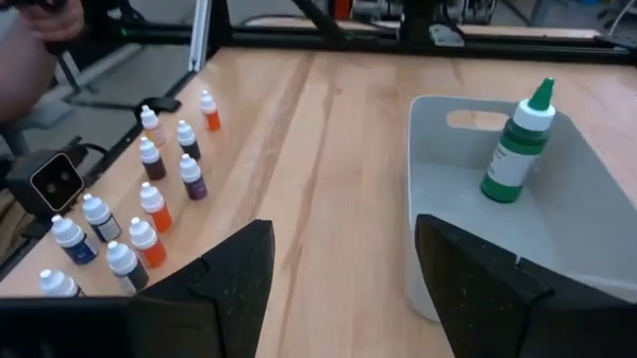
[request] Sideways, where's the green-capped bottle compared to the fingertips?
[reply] Right 16.2 cm.
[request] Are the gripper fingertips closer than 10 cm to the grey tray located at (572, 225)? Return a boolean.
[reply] False
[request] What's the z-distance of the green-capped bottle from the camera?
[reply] 28.8 cm.
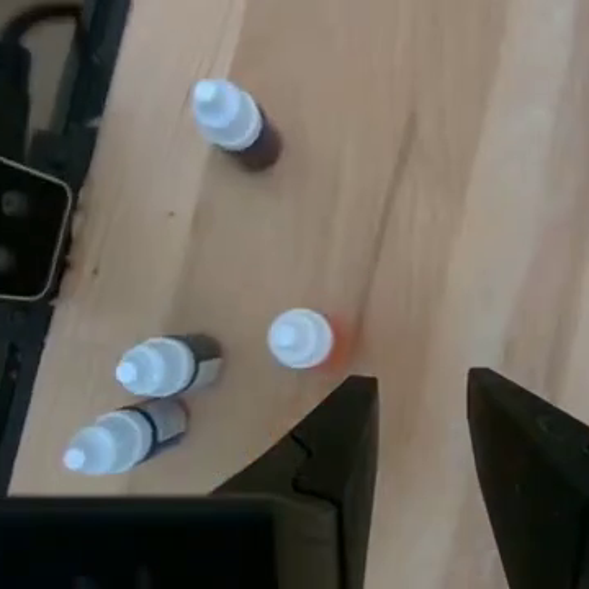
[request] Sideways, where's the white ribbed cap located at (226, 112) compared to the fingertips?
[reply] Left 5.2 cm.
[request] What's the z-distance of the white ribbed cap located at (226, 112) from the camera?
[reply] 14.7 cm.
